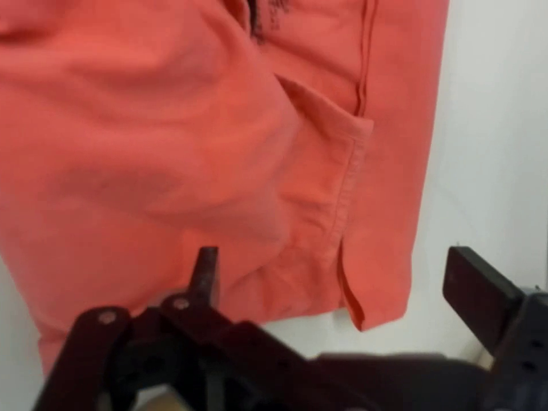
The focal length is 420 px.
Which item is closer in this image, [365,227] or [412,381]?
[412,381]

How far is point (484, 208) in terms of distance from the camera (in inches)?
12.36

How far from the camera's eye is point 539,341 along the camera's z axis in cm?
9.5

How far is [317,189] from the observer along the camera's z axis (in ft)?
0.810

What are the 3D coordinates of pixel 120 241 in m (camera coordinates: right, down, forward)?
(-0.066, 0.016, 0.178)

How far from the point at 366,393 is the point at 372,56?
7.76 inches

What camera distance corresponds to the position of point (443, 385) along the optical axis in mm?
89

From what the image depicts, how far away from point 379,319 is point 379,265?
39 mm

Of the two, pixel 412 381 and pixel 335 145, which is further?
pixel 335 145

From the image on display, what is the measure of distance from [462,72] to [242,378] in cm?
24.3

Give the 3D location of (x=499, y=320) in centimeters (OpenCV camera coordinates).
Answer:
(6.7, 3.4, 12.9)

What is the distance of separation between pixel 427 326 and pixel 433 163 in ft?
0.475

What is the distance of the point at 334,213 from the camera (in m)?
0.255

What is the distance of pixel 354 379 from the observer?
0.287ft

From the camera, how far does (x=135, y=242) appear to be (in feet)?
0.595

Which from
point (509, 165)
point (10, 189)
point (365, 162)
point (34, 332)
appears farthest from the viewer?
point (509, 165)

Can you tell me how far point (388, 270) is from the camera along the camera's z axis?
0.288 metres
